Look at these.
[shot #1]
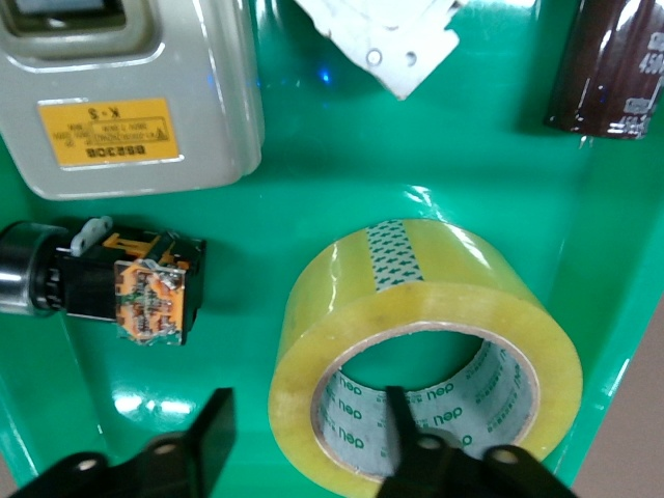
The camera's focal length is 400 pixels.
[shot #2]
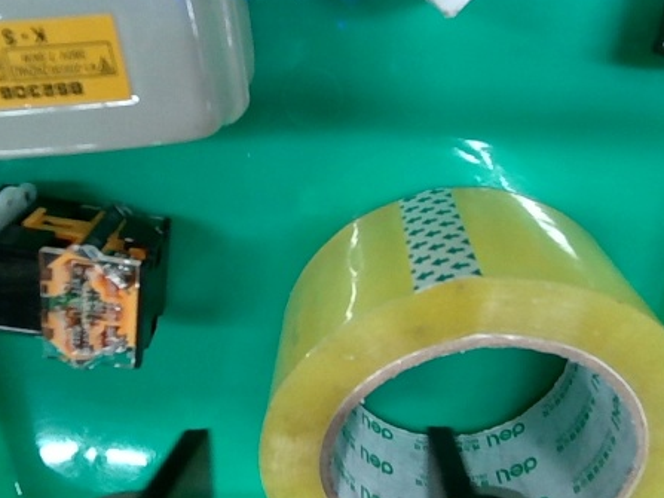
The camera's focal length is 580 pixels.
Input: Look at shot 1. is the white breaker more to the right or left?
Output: left
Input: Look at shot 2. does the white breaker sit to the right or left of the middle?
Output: left
